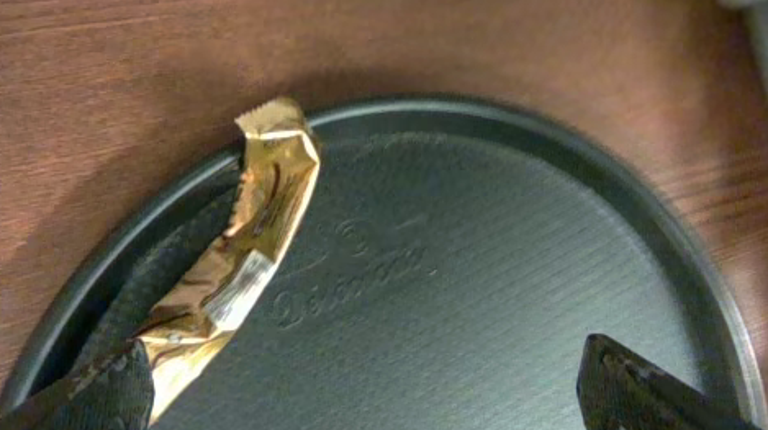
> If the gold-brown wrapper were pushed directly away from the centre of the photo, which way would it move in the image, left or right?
left
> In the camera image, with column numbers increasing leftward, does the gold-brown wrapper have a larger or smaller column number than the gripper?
larger
